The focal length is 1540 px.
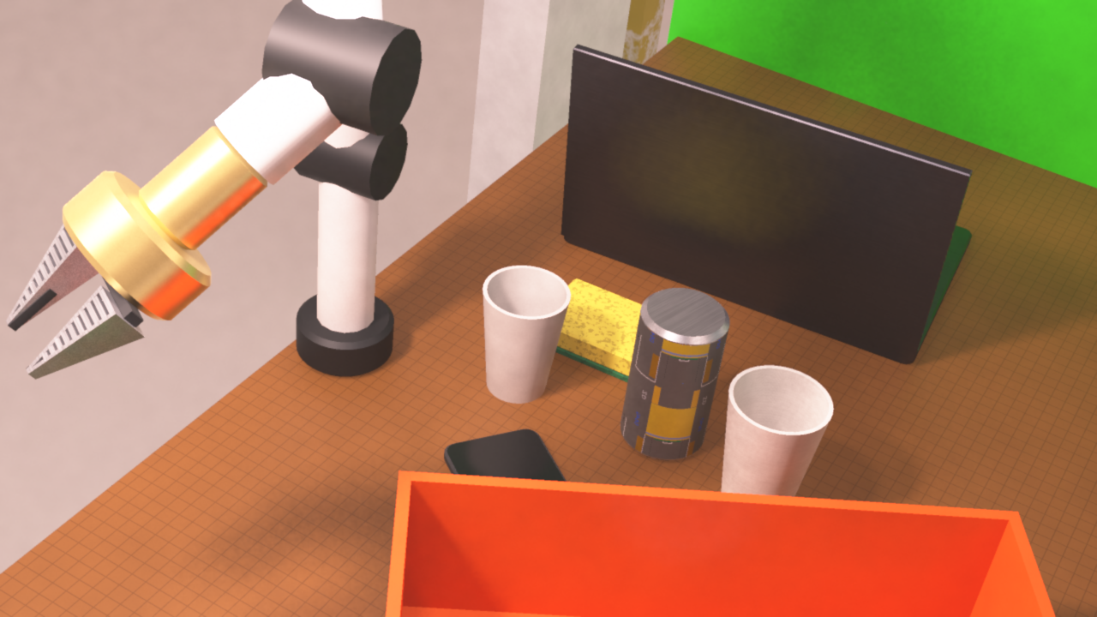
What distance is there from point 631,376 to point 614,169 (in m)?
0.23

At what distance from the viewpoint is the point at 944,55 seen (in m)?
1.58

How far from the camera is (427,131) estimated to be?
123.08 inches

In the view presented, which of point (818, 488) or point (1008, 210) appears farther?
point (1008, 210)

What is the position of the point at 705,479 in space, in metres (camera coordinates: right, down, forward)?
(0.119, 0.129, 1.166)

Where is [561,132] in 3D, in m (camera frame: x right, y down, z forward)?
(0.013, -0.177, 1.545)

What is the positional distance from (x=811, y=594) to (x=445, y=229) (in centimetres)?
52.0

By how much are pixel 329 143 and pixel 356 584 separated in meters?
0.31

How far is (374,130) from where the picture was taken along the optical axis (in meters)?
0.81

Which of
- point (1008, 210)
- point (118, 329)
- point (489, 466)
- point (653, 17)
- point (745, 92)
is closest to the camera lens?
point (118, 329)

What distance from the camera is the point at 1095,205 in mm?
1541

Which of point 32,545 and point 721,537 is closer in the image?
point 721,537

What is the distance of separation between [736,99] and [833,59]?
0.48m

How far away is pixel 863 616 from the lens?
1.05 m

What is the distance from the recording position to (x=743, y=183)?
4.118 feet

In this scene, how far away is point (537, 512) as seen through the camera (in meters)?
0.98

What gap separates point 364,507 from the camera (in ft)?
3.63
